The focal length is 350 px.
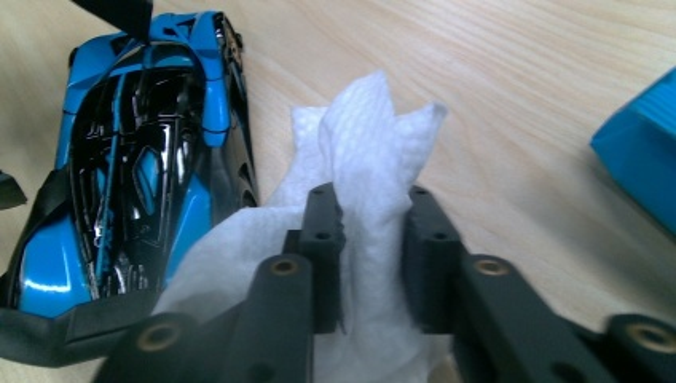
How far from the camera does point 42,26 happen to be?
202 millimetres

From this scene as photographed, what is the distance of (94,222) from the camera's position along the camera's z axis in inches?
3.80

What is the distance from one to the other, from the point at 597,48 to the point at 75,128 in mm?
198

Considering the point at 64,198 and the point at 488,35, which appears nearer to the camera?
the point at 64,198

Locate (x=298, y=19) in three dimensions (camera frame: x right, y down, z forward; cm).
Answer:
(-1.9, -8.8, 17.5)

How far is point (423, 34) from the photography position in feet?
0.52

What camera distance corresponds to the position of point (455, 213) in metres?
0.12

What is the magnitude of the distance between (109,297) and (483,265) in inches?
3.38

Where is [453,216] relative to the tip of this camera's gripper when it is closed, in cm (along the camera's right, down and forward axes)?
(3.0, 0.0, 0.2)

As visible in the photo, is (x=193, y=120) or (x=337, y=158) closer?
(x=337, y=158)

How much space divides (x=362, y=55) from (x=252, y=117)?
57 mm

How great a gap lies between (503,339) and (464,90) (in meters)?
0.12

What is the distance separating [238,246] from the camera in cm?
7.8

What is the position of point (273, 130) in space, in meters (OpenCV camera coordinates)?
(-0.026, -0.026, 0.142)

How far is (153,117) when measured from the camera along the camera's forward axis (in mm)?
107

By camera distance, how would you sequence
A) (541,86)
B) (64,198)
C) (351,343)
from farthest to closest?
(541,86)
(64,198)
(351,343)

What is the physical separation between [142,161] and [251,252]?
49 mm

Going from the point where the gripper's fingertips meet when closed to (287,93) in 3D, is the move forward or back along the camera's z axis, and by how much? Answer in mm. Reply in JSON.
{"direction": "forward", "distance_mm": 39}

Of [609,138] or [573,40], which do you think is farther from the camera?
[573,40]

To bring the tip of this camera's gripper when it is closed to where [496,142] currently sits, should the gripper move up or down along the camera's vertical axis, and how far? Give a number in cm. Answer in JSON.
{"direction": "up", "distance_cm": 2.6}

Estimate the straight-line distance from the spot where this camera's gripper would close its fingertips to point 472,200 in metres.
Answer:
0.04

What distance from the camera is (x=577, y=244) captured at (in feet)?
0.34

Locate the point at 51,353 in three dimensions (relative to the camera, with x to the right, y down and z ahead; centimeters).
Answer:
(-6.4, 3.6, 7.7)

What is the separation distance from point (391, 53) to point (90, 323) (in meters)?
0.14

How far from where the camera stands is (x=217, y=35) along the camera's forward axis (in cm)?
13.6

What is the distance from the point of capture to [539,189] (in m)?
0.12

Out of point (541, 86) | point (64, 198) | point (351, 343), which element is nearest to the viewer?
point (351, 343)
